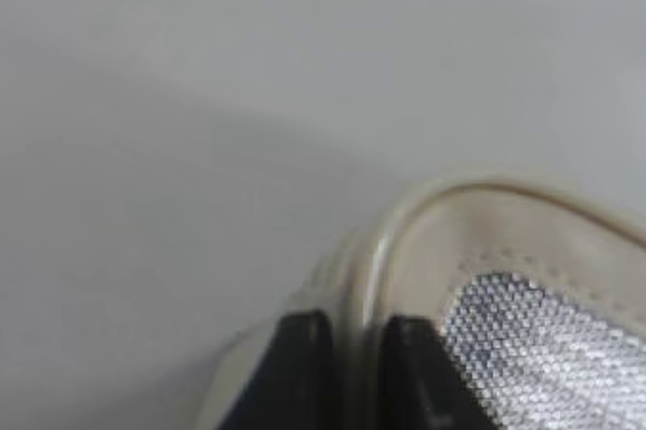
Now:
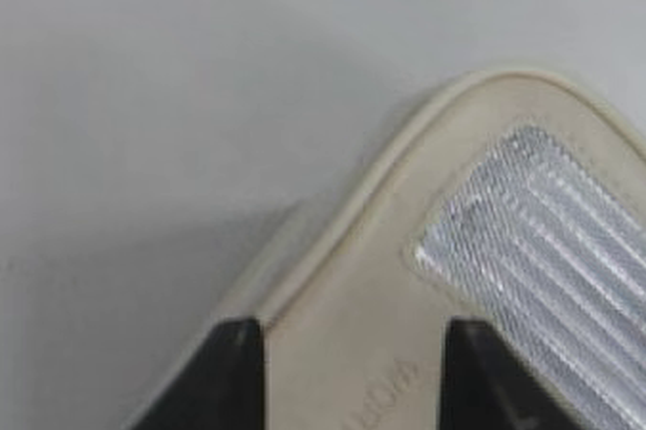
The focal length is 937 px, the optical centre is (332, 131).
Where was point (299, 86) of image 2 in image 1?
[216, 200]
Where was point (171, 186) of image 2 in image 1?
[73, 383]
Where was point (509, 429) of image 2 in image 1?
on the gripper
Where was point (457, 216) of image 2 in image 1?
out of view
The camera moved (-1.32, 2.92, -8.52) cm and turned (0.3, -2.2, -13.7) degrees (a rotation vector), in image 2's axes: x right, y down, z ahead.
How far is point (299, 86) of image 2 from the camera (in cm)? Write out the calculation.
Same point in image 1: (216, 200)
Lens distortion: small
Corrected for the turn = (216, 200) rotated by (-0.3, 2.2, 13.7) degrees = (238, 180)
Shift in y = 180 - 86 = 94 px
Pixels from centre = 180 - 131 = 49 px
Depth = (focal length * move down - pixels from centre * move ahead) / shift = (937 * 2.92 - 49 * (-8.52)) / 94 = (2736.04 - (-417.48)) / 94 = 3153.52 / 94 = 33.5 cm
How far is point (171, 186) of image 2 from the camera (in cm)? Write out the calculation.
Same point in image 1: (73, 383)
Lens distortion: small
Corrected for the turn = (73, 383) rotated by (-0.3, 2.2, 13.7) degrees = (59, 322)
Shift in y = 322 - 186 = 136 px
Pixels from centre = 322 - 131 = 191 px
Depth = (focal length * move down - pixels from centre * move ahead) / shift = (937 * 2.92 - 191 * (-8.52)) / 136 = (2736.04 - (-1627.32)) / 136 = 4363.36 / 136 = 32.1 cm
